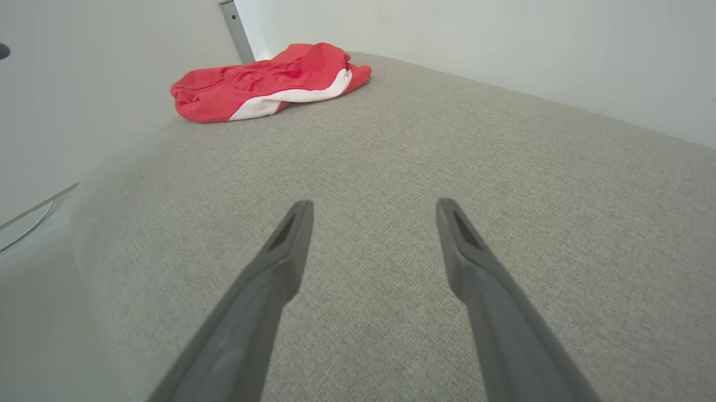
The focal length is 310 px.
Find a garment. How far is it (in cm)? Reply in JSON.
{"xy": [240, 92], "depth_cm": 40.7}
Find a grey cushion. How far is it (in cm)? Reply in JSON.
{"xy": [628, 221], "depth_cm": 21.4}
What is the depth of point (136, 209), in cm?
30.8
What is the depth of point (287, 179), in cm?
29.0
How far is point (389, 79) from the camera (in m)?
0.429
